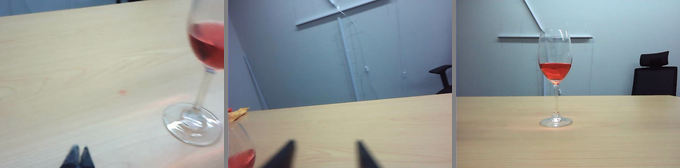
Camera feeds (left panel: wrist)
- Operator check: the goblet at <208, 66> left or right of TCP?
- right
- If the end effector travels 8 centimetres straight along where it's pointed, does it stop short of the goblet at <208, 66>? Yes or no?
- yes
